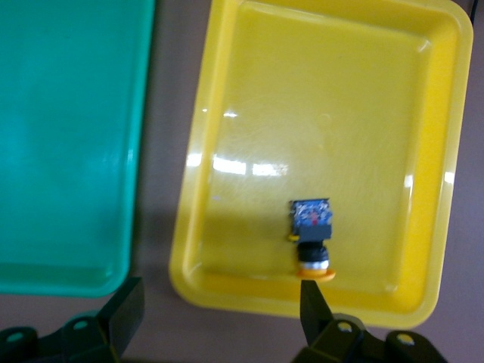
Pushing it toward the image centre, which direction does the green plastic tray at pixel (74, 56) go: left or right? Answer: right
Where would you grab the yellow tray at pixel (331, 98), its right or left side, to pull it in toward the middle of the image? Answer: left
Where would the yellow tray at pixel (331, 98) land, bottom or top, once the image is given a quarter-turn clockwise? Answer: bottom
